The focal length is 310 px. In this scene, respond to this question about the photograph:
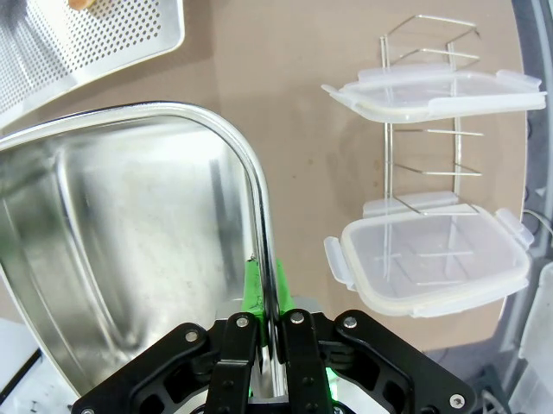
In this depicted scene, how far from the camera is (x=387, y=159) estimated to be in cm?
35.2

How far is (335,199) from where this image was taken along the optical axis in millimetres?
374

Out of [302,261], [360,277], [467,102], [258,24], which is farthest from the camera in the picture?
[302,261]

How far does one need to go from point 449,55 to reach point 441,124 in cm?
9.0

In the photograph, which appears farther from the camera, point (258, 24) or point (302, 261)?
point (302, 261)

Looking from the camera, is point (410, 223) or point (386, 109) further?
point (410, 223)

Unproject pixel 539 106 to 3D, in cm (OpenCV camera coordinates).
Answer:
(21.6, -8.8, 18.2)

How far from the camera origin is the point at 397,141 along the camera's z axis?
346mm

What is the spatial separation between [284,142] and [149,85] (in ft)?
0.622

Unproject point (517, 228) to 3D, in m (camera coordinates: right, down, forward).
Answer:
(0.270, 0.017, 0.280)

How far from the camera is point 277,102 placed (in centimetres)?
35.0

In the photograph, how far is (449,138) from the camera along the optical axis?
13.22 inches

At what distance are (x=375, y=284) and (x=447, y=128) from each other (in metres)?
0.216

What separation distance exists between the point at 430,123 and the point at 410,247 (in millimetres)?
151

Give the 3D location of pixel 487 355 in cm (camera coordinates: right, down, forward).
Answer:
(121.6, 81.9, 139.1)

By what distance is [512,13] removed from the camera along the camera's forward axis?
272 mm

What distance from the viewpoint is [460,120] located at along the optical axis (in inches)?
12.90

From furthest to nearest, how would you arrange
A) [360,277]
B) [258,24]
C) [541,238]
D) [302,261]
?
[541,238] → [302,261] → [258,24] → [360,277]

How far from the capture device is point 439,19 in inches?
11.66

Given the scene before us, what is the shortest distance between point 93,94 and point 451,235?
1.623ft

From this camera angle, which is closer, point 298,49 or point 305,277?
point 298,49

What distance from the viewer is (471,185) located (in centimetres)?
34.8

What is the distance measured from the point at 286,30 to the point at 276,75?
5.7 centimetres
